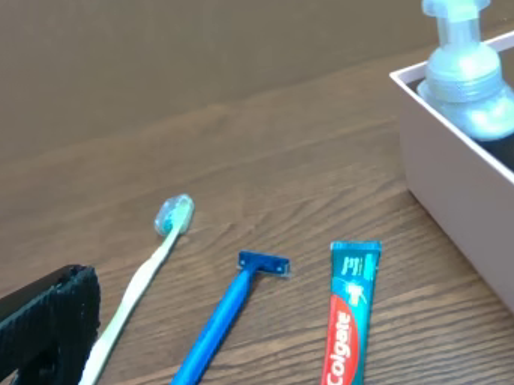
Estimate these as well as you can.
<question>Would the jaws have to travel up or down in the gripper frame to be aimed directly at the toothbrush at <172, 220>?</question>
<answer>In the tool frame, the vertical direction toward the toothbrush at <172, 220> is down.</answer>
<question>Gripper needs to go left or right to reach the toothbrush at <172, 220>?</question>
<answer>Hmm, left.</answer>
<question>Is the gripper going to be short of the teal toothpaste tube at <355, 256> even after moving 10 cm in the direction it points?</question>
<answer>Yep</answer>
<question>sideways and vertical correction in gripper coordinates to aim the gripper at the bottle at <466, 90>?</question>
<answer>In the gripper frame, pointing the fingers straight at the bottle at <466, 90> calls for a shift of 75 mm right and 30 mm down.</answer>
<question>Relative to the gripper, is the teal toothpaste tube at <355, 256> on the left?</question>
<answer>Nope</answer>
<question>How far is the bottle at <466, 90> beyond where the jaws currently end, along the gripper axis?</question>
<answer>Looks like 178 mm.</answer>
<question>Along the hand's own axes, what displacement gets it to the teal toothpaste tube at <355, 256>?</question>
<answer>Move 18 mm right, 155 mm down and 187 mm forward.</answer>
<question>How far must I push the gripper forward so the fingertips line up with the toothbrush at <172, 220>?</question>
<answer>Around 260 mm forward.</answer>
